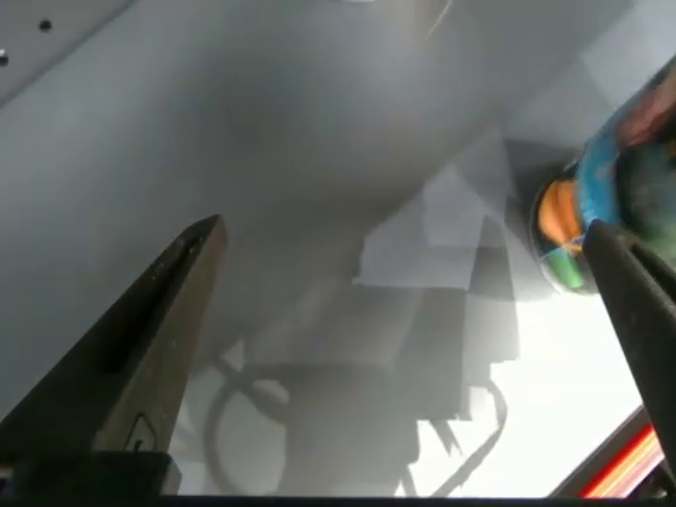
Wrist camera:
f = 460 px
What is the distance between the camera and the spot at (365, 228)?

The depth is 18.7 centimetres.

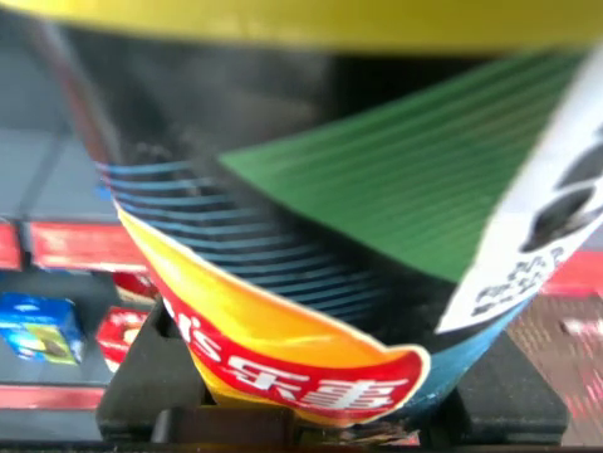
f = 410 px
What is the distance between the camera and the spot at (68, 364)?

The depth is 62.6 centimetres.

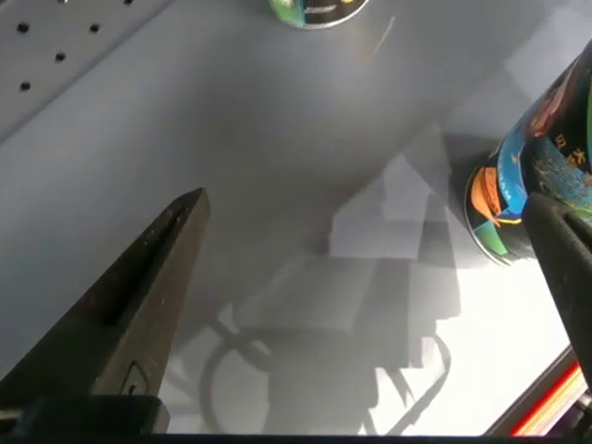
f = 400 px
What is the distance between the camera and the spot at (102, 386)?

The depth is 7.1 centimetres.

